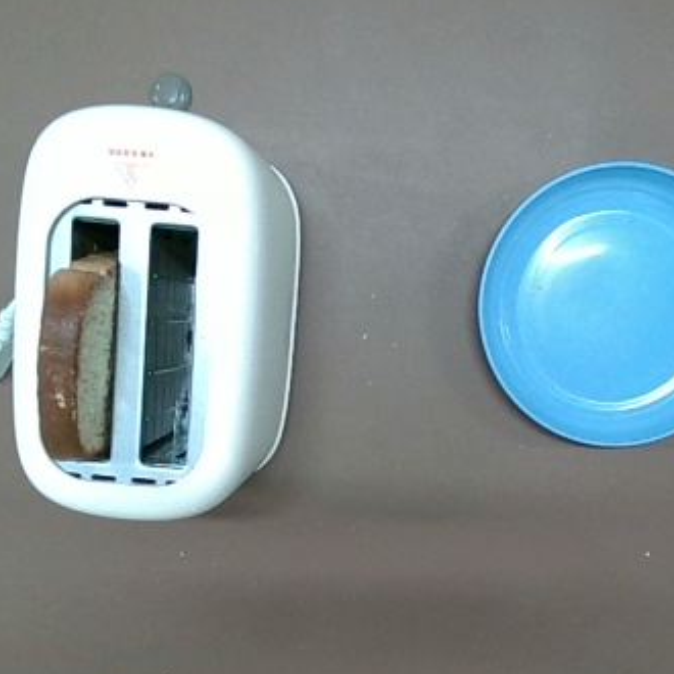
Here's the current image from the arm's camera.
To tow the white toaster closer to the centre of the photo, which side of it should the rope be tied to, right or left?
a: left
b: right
b
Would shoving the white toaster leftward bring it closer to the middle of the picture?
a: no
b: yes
a
